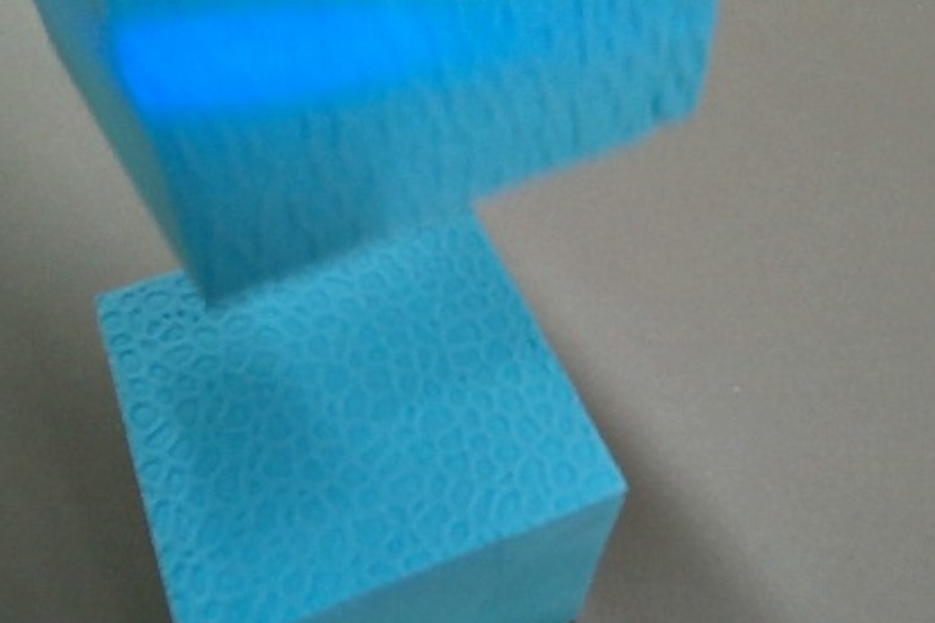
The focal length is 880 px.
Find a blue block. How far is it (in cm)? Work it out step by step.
Location: (382, 484)
Endpoints: (153, 529), (589, 420)
Size in the image = √((589 − 153)² + (529 − 420)²) = 449 px
Real size ≈ 5.8 cm
Distance = focal length × real size / size in the image = 880 × 5.8 / 449 = 11.4 cm
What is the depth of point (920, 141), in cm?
23.4
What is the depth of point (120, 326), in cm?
12.5
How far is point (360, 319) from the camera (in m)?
0.13
